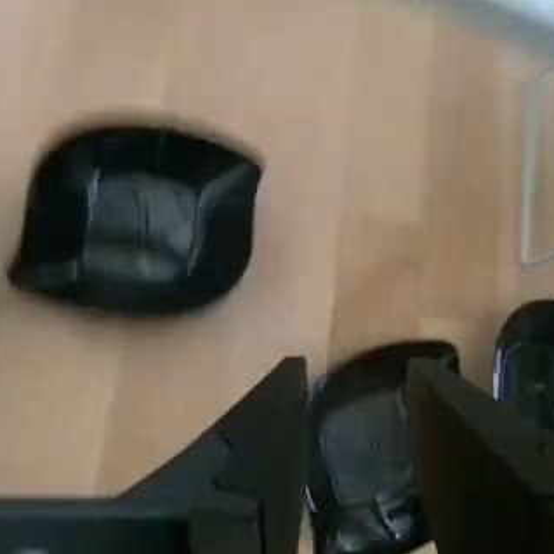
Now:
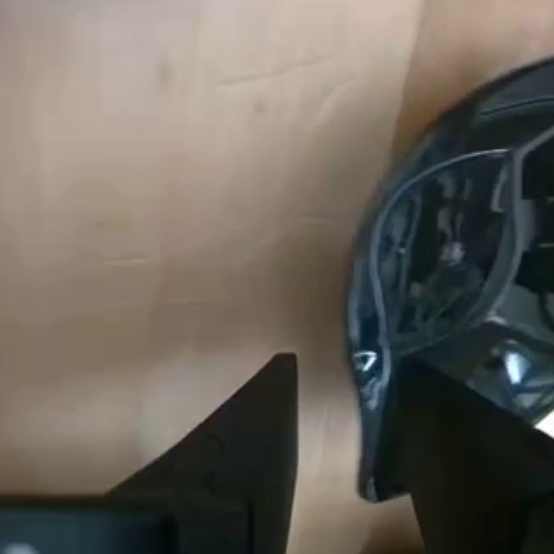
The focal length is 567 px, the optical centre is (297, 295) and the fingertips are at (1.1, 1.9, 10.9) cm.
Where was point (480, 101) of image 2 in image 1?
[349, 370]
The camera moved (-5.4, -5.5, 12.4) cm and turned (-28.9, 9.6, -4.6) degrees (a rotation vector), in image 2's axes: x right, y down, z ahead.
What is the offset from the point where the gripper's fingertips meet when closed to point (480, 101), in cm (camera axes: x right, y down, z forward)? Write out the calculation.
In image 1: (349, 370)
Lens distortion: small
Without the rotation = (349, 370) rotated by (28.9, -9.6, 4.6) degrees = (258, 73)
Disparity in x = 258 - 480 = -222 px
Pixels from centre = 258 - 297 = -39 px
Depth = (focal length * move right - pixels from centre * move ahead) / disparity = (567 * (-5.4) - (-39) * 12.4) / (-222) = (-3061.8 - (-483.6)) / (-222) = -2578.2 / (-222) = 11.6 cm
Right of the camera = (x - centre x) * depth / focal length = (480 - 297) * 11.6 / 567 = 3.7 cm
Down from the camera = (y - centre y) * depth / focal length = (101 - 295) * 11.6 / 567 = -4.0 cm
From the fingertips = (right, down, depth) - fingertips = (3.7, -4.0, 11.6) - (1.1, 1.9, 10.9) = (2.6, -5.9, 0.7) cm
Is that point where the fingertips would close? no
